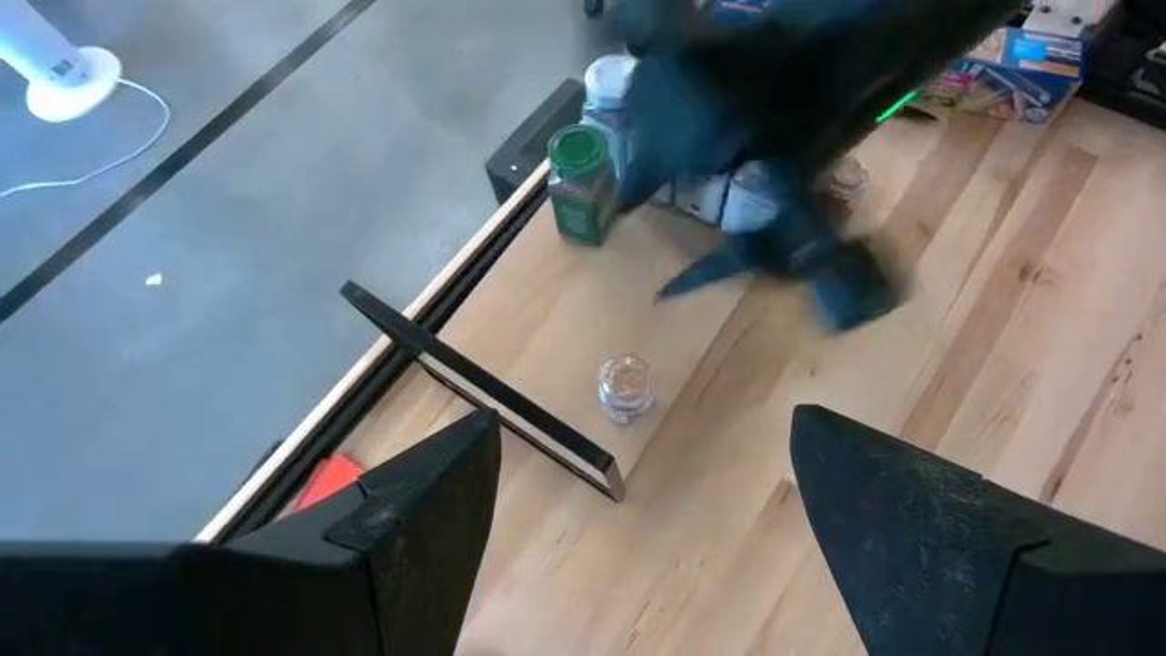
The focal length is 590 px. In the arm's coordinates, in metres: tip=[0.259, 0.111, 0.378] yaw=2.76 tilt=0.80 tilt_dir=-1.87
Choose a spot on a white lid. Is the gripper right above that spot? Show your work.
White lid: at (609, 71)
Where the gripper would land: (644, 574)
Error right in the image ≈ -0.013 m
Error up in the image ≈ 0.348 m
Image right, in the arm's axes = (cos(yaw), sin(yaw)) = (cos(2.76), sin(2.76)) = (-0.928, 0.372)
Image up, in the arm's axes = (-sin(yaw), cos(yaw)) = (-0.372, -0.928)
Move = error right × image right + error up × image up = -0.013 × (-0.928, 0.372) + 0.348 × (-0.372, -0.928) = (-0.117, -0.328) m
Goal = tip + move = (0.259, 0.111) + (-0.117, -0.328) = (0.142, -0.217) m
Length of the move = √((-0.117)² + (-0.328)²) = 0.348 m
Lined up (within 0.02 m)? 0.348 ≥ 0.02, so no
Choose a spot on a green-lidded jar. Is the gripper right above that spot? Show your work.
Green-lidded jar: at (580, 184)
Where the gripper would land: (644, 574)
Error right in the image ≈ -0.037 m
Error up in the image ≈ 0.258 m
Image right, in the arm's axes = (cos(yaw), sin(yaw)) = (cos(2.76), sin(2.76)) = (-0.928, 0.372)
Image up, in the arm's axes = (-sin(yaw), cos(yaw)) = (-0.372, -0.928)
Move = error right × image right + error up × image up = -0.037 × (-0.928, 0.372) + 0.258 × (-0.372, -0.928) = (-0.062, -0.253) m
Goal = tip + move = (0.259, 0.111) + (-0.062, -0.253) = (0.197, -0.142) m
Length of the move = √((-0.062)² + (-0.253)²) = 0.260 m
Lined up (within 0.02 m)? 0.260 ≥ 0.02, so no
